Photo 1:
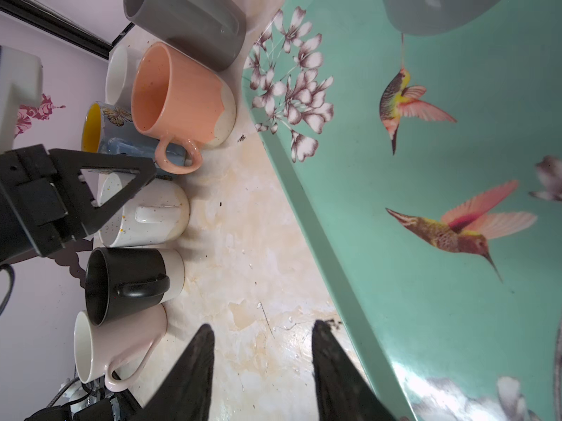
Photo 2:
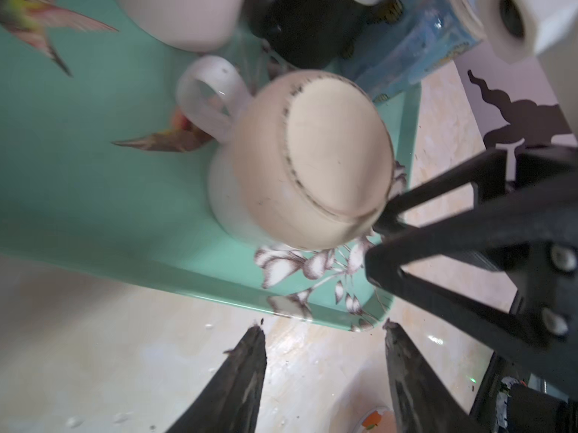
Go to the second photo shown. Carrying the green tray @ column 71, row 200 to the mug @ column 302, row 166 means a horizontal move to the right in the frame.
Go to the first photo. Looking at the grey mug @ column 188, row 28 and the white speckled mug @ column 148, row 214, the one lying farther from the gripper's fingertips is the grey mug.
